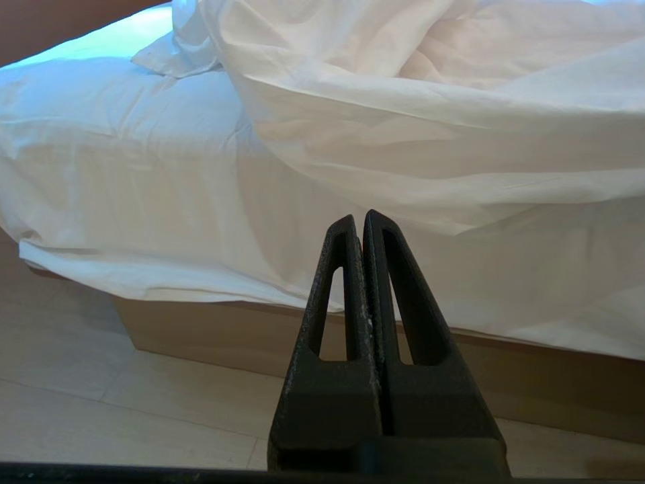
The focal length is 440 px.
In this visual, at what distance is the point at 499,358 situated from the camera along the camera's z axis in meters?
0.66

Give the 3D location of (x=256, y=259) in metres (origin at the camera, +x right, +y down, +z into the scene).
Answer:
(-0.089, 0.024, 0.598)

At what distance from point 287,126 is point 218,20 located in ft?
0.26

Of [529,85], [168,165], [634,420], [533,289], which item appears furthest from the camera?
[634,420]

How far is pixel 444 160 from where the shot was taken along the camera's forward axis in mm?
292

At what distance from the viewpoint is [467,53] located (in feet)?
1.71

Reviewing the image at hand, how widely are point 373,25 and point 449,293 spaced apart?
12.68 inches

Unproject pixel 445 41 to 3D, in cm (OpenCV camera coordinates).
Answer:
(15.7, -25.6, 56.0)

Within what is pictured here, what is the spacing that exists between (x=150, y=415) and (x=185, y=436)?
0.292 feet

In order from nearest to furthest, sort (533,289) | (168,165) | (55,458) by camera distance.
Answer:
(533,289), (168,165), (55,458)

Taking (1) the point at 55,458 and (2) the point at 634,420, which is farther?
(1) the point at 55,458

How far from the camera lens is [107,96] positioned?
599 millimetres

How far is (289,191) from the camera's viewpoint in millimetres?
533

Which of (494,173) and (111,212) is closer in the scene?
(494,173)

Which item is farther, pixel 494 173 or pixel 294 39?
pixel 294 39

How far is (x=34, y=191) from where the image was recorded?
658mm

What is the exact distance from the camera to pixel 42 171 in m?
0.63

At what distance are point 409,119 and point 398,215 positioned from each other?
3.42 inches

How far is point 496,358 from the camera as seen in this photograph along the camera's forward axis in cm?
66.6

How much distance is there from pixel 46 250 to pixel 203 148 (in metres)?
0.37

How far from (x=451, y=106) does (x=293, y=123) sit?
10.8cm

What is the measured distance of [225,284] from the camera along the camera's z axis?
626mm

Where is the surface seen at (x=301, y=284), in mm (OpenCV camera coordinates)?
(-28, 57, 591)
